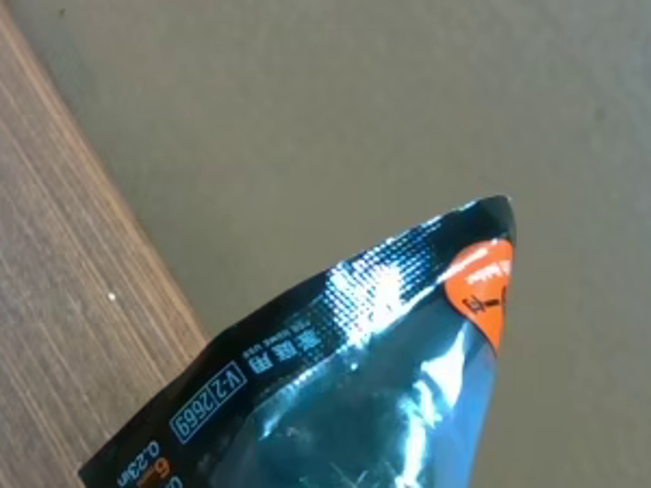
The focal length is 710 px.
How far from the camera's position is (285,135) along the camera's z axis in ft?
0.926

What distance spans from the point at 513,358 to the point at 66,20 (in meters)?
0.248

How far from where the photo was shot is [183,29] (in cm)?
30.5

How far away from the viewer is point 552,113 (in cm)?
22.8

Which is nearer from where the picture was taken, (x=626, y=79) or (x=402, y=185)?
(x=626, y=79)

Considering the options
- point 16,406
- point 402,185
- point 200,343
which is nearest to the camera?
point 16,406

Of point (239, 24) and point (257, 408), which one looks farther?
point (239, 24)

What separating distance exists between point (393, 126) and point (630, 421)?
0.434ft

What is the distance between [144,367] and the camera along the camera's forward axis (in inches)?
10.07

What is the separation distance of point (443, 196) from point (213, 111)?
0.107 meters

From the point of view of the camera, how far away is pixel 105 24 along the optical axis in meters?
0.327

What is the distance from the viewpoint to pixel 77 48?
1.105ft

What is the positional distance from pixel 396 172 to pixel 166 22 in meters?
0.123

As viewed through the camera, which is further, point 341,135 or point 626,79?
point 341,135

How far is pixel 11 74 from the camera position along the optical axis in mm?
312

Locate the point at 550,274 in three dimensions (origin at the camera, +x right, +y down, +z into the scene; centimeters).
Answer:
(7.6, 1.0, 23.1)

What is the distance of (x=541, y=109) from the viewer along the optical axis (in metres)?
0.230

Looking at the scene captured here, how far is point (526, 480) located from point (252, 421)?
0.602 feet

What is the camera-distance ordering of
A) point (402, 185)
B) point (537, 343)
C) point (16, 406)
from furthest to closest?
point (402, 185) > point (537, 343) > point (16, 406)

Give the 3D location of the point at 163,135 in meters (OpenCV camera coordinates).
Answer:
(-0.067, -0.045, 0.314)

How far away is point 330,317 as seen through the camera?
0.284ft

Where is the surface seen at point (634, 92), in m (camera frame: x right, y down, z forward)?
(0.097, -0.048, 0.213)

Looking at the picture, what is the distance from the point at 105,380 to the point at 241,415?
0.167 meters
